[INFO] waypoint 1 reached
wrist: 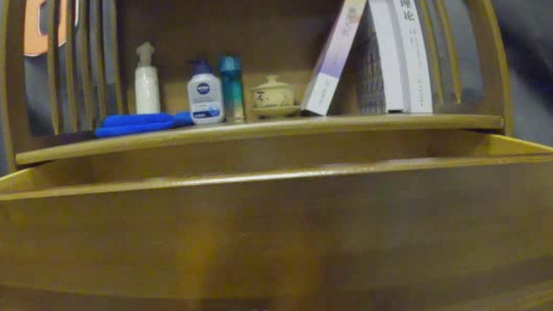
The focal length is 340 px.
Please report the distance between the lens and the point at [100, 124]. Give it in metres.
0.515 m
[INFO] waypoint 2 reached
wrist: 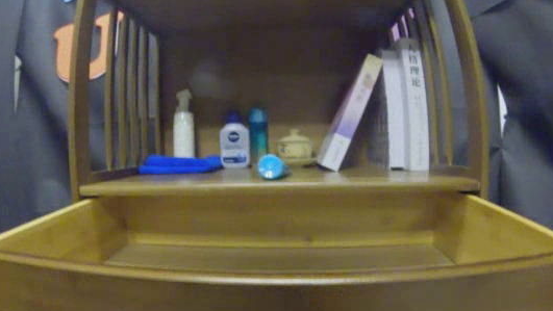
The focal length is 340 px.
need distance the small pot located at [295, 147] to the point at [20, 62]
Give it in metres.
1.178 m
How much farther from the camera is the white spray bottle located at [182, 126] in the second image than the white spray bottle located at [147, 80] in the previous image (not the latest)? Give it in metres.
0.111 m
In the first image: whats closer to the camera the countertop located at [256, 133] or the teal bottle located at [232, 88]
the countertop
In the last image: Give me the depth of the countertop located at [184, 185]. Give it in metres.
0.396 m
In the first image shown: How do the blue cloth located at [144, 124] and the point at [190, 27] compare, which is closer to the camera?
the blue cloth located at [144, 124]
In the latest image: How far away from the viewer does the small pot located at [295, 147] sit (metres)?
0.653 m
